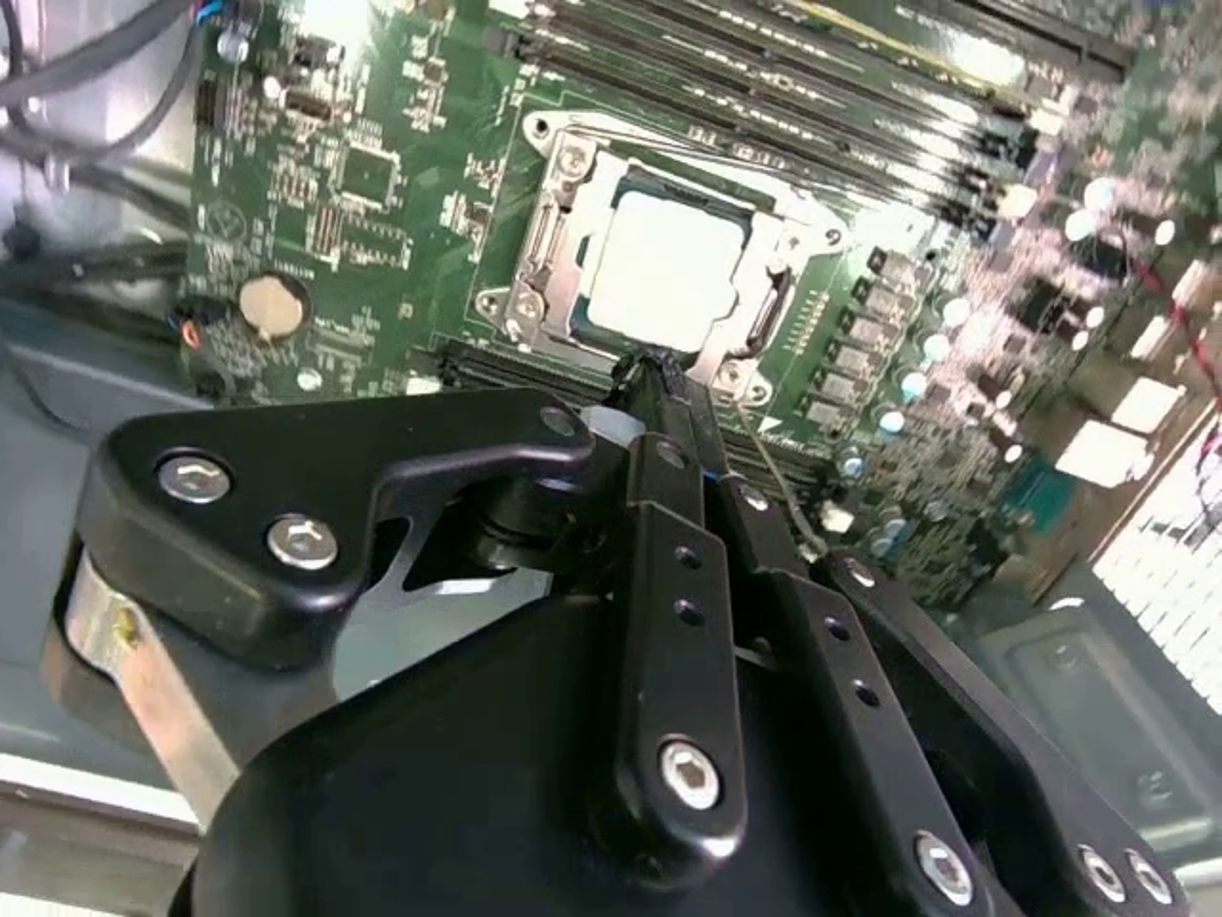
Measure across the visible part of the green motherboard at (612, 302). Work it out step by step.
Actual size ≈ 29.7 cm
Edges: (226, 302), (1148, 302)
Apparent size = 1148 - 226 = 922 px
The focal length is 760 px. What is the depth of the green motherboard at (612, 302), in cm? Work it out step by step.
Depth = focal length × actual size / apparent size = 760 × 29.7 / 922 = 24.5 cm
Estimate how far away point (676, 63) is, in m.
0.209
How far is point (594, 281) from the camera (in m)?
0.235
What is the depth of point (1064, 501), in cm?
26.4
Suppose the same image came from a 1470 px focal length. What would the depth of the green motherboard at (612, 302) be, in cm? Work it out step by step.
Depth = focal length × actual size / apparent size = 1470 × 29.7 / 922 = 47.4 cm
